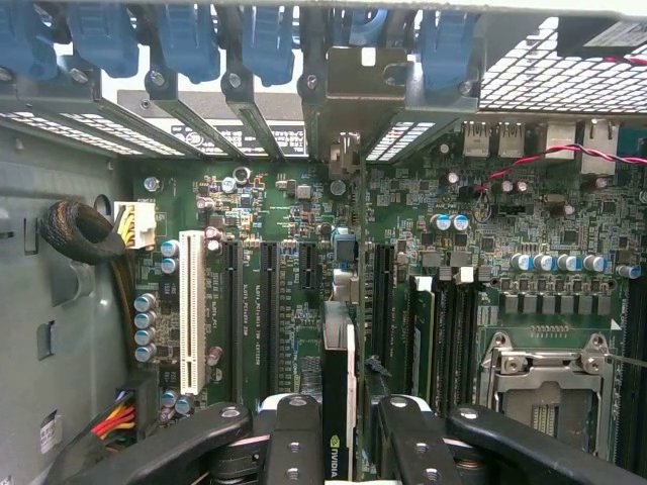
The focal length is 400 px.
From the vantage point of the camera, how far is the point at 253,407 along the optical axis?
0.221 m

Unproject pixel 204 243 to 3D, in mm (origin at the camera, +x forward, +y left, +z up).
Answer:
(212, 63, 2)

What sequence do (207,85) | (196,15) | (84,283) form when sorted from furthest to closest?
(84,283), (207,85), (196,15)

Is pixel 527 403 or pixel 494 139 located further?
pixel 527 403

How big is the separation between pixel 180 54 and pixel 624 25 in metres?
0.091

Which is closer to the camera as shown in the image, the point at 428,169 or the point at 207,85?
the point at 207,85

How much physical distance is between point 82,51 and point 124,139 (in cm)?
7.3

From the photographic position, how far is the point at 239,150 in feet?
0.631

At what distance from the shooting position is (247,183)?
0.703ft

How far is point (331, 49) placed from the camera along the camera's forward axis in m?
0.100

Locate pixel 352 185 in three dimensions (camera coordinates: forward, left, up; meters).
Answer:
(0.214, -0.016, 0.033)

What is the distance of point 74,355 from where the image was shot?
0.177 metres

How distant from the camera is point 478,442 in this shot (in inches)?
3.68

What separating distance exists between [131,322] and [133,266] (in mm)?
31

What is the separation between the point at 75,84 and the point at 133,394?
154 mm

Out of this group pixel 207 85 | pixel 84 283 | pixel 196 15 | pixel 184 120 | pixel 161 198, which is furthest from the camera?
pixel 161 198

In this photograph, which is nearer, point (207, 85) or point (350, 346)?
point (207, 85)

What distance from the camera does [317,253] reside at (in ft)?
0.707

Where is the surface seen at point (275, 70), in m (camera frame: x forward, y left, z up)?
(0.097, 0.012, 0.043)

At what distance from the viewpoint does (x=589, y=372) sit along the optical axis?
0.721 ft

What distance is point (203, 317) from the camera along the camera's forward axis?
215 millimetres

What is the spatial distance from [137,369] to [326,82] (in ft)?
0.608

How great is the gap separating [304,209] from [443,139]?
0.080 meters
